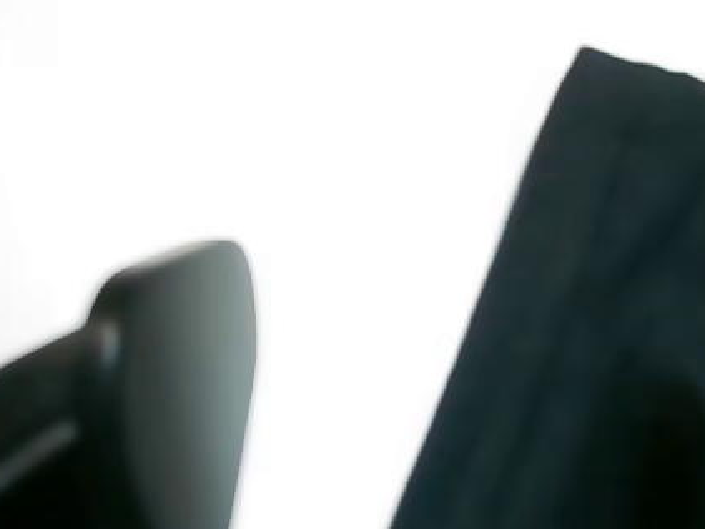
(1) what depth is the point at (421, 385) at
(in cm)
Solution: 15.6
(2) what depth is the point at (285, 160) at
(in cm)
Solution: 17.5
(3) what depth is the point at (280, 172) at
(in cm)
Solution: 17.4
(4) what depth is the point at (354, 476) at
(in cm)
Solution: 15.0
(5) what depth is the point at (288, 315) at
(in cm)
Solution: 16.2
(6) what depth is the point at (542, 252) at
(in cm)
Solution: 15.6
